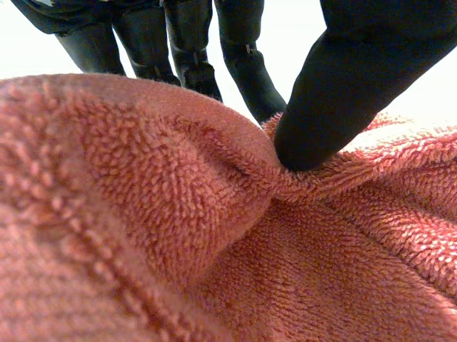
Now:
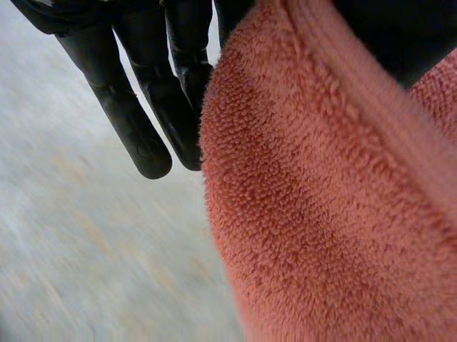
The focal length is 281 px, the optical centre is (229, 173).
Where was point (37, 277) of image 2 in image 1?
out of view
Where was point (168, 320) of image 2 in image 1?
out of view
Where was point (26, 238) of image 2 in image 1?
out of view
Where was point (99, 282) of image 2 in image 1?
out of view
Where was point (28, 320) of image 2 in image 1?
out of view
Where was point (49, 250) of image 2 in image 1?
out of view
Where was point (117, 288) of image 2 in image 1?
out of view
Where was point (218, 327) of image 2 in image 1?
out of view
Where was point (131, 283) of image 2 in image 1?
out of view
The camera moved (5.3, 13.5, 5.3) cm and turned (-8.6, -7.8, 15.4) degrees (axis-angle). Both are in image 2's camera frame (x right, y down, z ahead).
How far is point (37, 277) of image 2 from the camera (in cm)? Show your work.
Same point in image 1: out of view, so can't triangulate
Depth ≈ 51.2 cm
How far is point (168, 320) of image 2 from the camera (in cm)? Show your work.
Same point in image 1: out of view, so can't triangulate
Depth ≈ 47.4 cm
